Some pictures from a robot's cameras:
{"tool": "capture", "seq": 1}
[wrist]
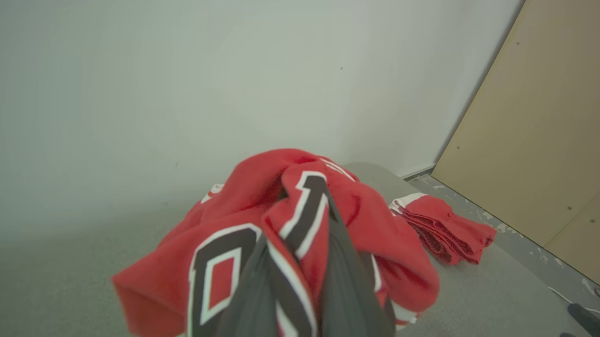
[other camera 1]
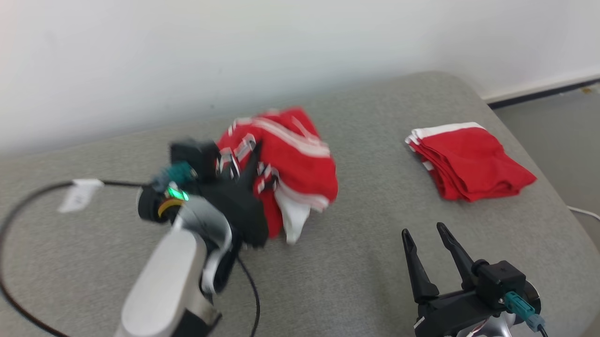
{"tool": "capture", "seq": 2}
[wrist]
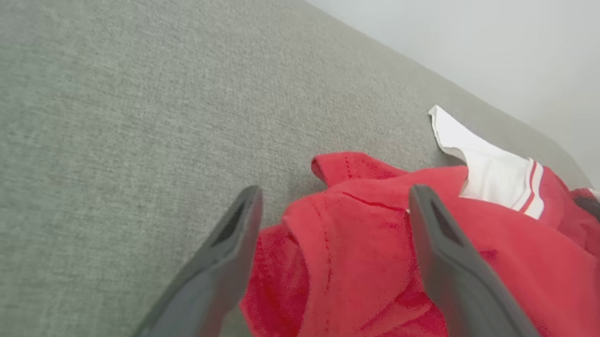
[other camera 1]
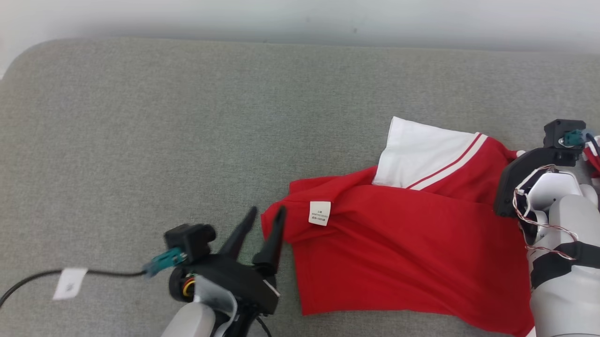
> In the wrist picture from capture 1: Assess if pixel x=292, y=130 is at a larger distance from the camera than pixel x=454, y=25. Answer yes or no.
no
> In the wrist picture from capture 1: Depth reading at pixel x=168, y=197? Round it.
19 in
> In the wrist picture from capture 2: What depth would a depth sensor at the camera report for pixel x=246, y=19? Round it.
10 in
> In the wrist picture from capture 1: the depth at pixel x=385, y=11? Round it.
22 in
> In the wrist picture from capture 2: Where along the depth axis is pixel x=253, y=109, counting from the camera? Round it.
8 in
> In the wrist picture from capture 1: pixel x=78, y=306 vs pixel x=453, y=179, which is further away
pixel x=453, y=179
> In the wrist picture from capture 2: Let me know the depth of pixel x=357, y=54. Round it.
12 in
